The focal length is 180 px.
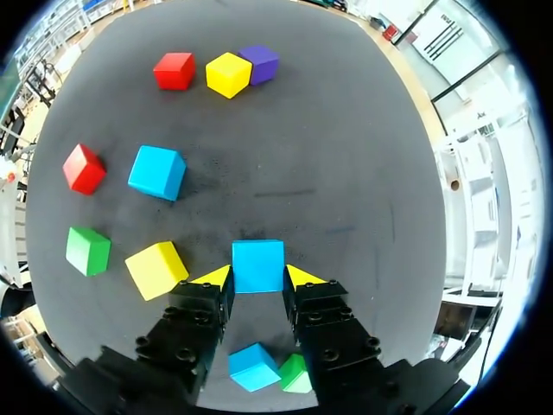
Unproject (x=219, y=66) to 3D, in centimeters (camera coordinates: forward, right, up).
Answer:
(12.4, -4.0, 11.8)

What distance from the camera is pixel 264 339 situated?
0.124 m

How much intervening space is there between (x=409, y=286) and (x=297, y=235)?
0.185 m

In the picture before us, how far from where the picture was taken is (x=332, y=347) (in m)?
0.045

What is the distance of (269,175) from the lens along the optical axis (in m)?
0.147

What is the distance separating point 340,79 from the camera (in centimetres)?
18.8

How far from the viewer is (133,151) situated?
0.419ft

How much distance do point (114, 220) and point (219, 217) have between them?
0.312 ft

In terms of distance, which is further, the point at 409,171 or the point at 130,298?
the point at 409,171

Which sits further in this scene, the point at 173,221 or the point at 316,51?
the point at 316,51

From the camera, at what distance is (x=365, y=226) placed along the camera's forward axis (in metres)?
0.158

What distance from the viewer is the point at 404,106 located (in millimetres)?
217

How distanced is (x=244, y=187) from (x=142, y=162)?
79mm

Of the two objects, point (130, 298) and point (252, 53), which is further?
point (252, 53)

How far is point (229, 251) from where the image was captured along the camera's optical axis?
0.132 metres

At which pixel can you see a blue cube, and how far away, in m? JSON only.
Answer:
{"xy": [258, 264], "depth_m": 0.099}

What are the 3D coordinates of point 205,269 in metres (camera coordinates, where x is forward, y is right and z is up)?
(0.126, -0.045, -0.051)

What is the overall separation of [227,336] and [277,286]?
0.250ft

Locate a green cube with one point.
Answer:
(295, 374)
